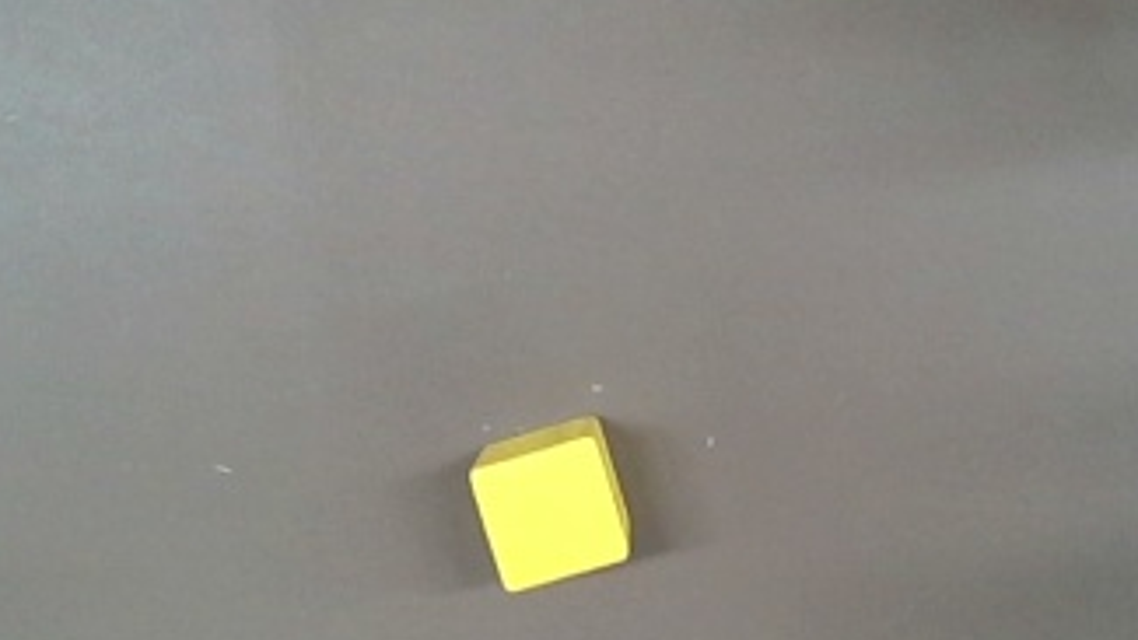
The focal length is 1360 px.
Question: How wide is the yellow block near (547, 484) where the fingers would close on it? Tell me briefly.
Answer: The true width of the yellow block near (547, 484) is 5.0 centimetres.

